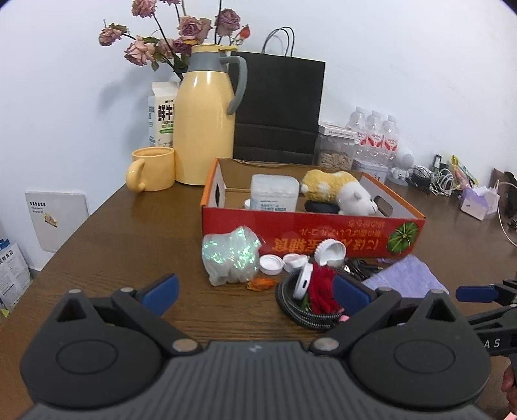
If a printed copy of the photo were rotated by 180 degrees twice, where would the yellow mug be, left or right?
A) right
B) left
B) left
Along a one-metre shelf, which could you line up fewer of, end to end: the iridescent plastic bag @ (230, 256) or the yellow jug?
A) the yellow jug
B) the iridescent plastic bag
A) the yellow jug
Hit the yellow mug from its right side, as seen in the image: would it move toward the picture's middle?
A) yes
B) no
B) no
